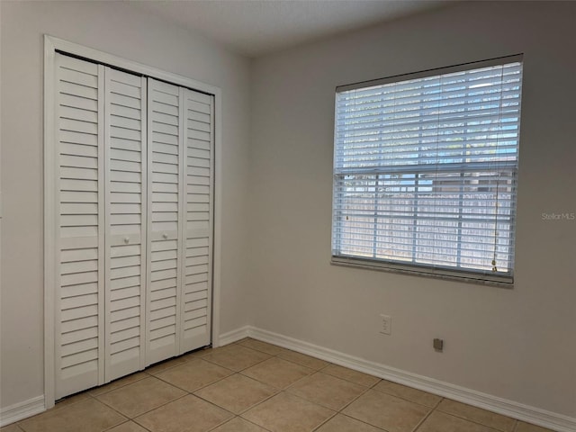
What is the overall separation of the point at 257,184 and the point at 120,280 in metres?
1.38

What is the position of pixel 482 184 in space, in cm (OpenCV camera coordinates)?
(115, -19, 238)

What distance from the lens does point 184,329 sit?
3.05m

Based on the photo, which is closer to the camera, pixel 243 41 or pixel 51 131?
pixel 51 131

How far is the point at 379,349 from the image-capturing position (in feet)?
9.21

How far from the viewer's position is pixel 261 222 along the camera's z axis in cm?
346

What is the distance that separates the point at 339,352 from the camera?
3.00m

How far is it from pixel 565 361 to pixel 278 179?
87.5 inches

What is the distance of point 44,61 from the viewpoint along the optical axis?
7.11 feet

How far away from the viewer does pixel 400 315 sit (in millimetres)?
2699

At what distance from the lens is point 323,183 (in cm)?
305

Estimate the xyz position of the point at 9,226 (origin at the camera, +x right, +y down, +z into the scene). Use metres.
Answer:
(-1.43, 0.05, 2.08)

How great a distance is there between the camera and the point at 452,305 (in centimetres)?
250

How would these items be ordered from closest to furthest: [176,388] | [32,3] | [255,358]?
[32,3] → [176,388] → [255,358]

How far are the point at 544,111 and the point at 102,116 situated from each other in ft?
8.24

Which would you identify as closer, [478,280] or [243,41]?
[478,280]

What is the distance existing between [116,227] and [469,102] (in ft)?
7.52

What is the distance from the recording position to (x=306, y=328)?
3199 mm

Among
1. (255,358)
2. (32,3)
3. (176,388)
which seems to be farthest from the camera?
(255,358)

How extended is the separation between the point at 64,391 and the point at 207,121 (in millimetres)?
2023

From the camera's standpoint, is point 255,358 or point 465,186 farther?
point 255,358

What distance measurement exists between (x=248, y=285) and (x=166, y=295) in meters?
0.83

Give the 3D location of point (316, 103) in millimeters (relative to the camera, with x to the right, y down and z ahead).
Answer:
(216, -859, 3076)
